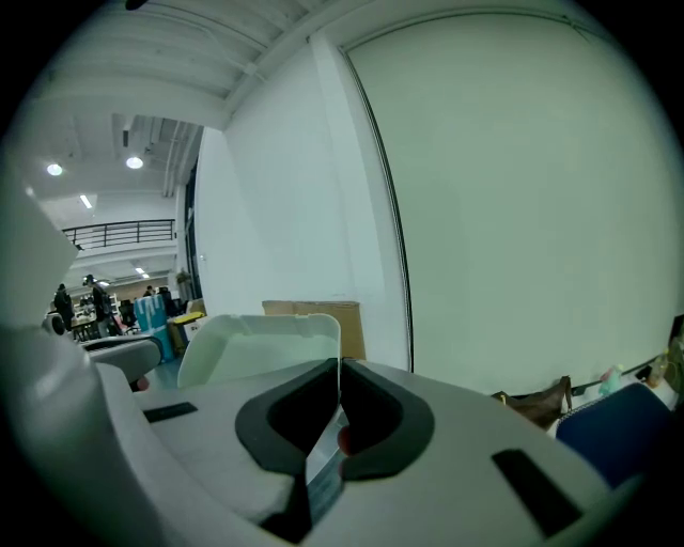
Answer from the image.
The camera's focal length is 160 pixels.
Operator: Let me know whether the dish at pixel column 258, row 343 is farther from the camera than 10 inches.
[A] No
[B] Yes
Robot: [A] No
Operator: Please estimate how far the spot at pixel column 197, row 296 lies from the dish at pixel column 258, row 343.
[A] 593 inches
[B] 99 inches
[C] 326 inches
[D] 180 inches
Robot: [D] 180 inches
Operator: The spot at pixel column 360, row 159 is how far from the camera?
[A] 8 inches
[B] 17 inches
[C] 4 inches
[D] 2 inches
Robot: [B] 17 inches
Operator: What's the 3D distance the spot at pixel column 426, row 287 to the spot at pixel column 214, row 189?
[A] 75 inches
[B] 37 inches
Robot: [A] 75 inches
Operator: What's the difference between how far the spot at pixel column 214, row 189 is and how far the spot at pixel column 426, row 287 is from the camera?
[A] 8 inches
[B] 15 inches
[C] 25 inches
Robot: [C] 25 inches
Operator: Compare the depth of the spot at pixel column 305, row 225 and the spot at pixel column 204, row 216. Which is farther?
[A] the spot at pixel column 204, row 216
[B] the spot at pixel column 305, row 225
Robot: [A] the spot at pixel column 204, row 216
